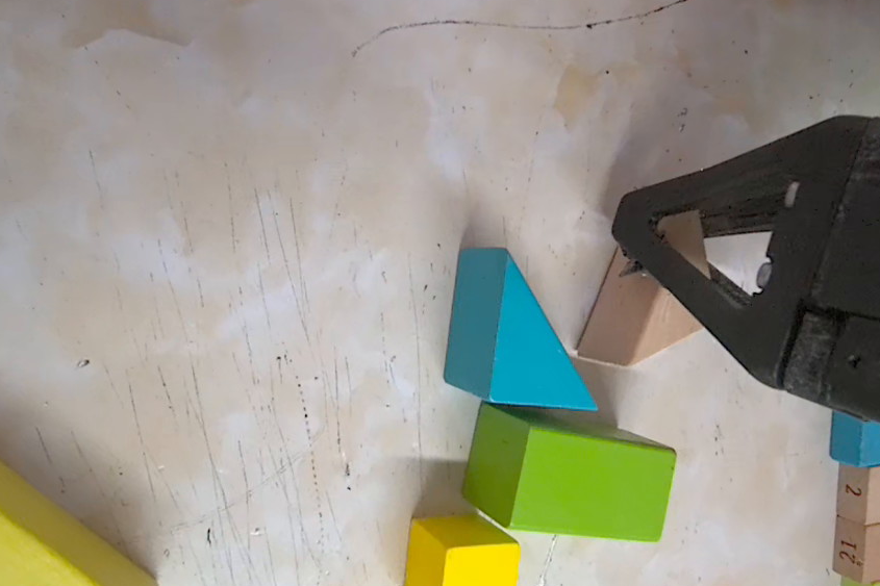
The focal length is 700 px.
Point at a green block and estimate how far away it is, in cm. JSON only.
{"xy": [560, 475], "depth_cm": 20.6}
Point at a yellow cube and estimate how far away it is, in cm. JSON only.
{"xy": [462, 566], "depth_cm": 19.8}
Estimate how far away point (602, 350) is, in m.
0.237
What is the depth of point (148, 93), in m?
0.176
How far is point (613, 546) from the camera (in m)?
0.257
